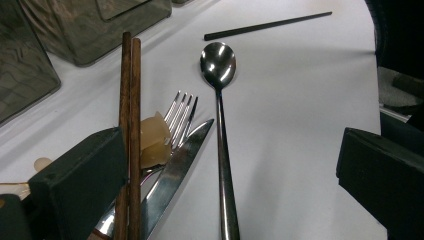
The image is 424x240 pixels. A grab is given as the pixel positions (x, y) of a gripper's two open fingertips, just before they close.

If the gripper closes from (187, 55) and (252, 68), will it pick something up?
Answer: Yes

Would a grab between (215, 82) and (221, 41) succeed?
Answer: No

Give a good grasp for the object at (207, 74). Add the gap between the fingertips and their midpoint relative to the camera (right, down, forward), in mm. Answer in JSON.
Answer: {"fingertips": [[186, 58], [250, 76]], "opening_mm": 67, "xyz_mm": [6, -53, 218]}

